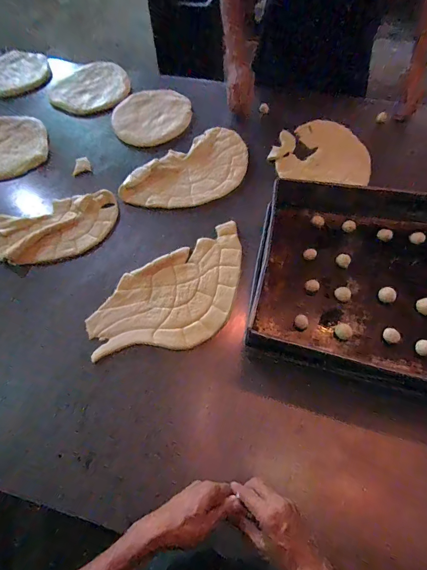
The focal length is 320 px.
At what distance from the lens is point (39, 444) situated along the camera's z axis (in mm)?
601

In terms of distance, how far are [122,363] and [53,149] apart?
0.725 m

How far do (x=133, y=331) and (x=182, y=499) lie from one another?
334 mm

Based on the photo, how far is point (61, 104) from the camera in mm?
1063

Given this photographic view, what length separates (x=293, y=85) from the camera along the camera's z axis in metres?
1.018

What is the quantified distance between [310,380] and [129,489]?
1.202 feet

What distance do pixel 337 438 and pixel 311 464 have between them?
63mm

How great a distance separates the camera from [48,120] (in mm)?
1030

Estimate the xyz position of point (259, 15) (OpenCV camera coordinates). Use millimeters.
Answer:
(131, -761, 909)

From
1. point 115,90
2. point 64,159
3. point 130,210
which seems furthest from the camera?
point 115,90

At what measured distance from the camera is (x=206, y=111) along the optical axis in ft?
3.315

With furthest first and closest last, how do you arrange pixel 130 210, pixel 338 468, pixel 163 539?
pixel 130 210 → pixel 338 468 → pixel 163 539

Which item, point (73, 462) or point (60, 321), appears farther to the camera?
point (60, 321)

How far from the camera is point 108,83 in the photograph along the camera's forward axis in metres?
1.115

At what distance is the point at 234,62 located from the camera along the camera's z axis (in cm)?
96.7

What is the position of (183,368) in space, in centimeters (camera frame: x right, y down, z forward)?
(-6.0, 16.6, 63.9)

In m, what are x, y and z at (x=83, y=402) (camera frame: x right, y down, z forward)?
(-0.256, 0.232, 0.634)

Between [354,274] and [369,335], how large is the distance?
0.124 metres

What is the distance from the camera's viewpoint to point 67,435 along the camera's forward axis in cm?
60.4

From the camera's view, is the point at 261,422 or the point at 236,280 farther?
the point at 236,280

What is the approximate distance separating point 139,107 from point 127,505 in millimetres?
1071

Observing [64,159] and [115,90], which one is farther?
[115,90]

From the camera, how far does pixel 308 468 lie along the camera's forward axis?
1.817 ft
